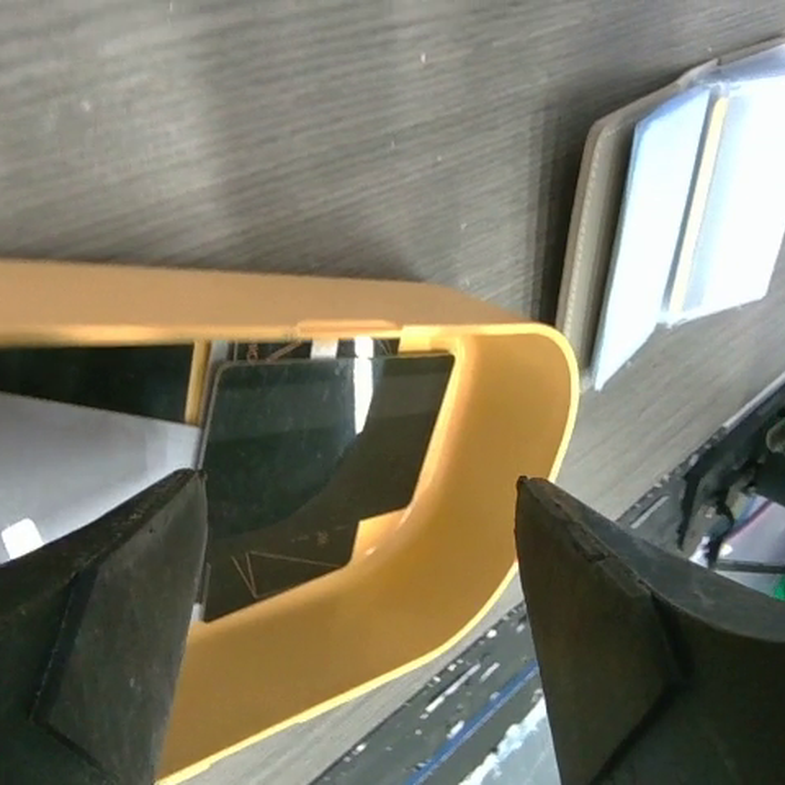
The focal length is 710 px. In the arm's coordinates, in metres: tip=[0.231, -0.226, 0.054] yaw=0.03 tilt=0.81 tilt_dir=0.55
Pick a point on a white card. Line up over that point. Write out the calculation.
White card: pixel (20, 466)
Spot straight below the gripper: (261, 418)
Gap right in the image ≈ -0.055 m
Gap up in the image ≈ 0.011 m (measured in the arm's xy plane; from this camera angle, the point appears below the landing spot)
Image right, in the arm's axes = (cos(yaw), sin(yaw)) = (cos(0.03), sin(0.03)) = (1.000, 0.030)
Image up, in the arm's axes = (-sin(yaw), cos(yaw)) = (-0.030, 1.000)
Move = gap right * image right + gap up * image up = -0.055 * (1.000, 0.030) + 0.011 * (-0.030, 1.000) = (-0.055, 0.009) m
New position = tip + move = (0.231, -0.226) + (-0.055, 0.009) = (0.176, -0.217) m
Distance to move = sqrt((-0.055)^2 + 0.009^2) = 0.056 m
Lined up before the move (within 0.02 m)? 0.056 >= 0.02, so no
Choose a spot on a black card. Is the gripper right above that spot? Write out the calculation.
Black card: pixel (322, 458)
Spot straight below the gripper: (261, 418)
Gap right in the image ≈ 0.018 m
Gap up in the image ≈ -0.020 m
Image right, in the arm's axes = (cos(yaw), sin(yaw)) = (cos(0.03), sin(0.03)) = (1.000, 0.030)
Image up, in the arm's axes = (-sin(yaw), cos(yaw)) = (-0.030, 1.000)
Move = gap right * image right + gap up * image up = 0.018 * (1.000, 0.030) + (-0.020) * (-0.030, 1.000) = (0.019, -0.019) m
New position = tip + move = (0.231, -0.226) + (0.019, -0.019) = (0.250, -0.245) m
Distance to move = sqrt(0.019^2 + (-0.019)^2) = 0.027 m
Lined up (within 0.02 m)? 0.027 >= 0.02, so no
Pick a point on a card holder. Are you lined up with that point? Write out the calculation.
Card holder: pixel (700, 215)
Spot straight below the gripper: (261, 418)
Gap right in the image ≈ 0.195 m
Gap up in the image ≈ 0.019 m
Image right, in the arm's axes = (cos(yaw), sin(yaw)) = (cos(0.03), sin(0.03)) = (1.000, 0.030)
Image up, in the arm's axes = (-sin(yaw), cos(yaw)) = (-0.030, 1.000)
Move = gap right * image right + gap up * image up = 0.195 * (1.000, 0.030) + 0.019 * (-0.030, 1.000) = (0.194, 0.025) m
New position = tip + move = (0.231, -0.226) + (0.194, 0.025) = (0.425, -0.201) m
Distance to move = sqrt(0.194^2 + 0.025^2) = 0.196 m
Lined up (within 0.02 m)? 0.196 >= 0.02, so no
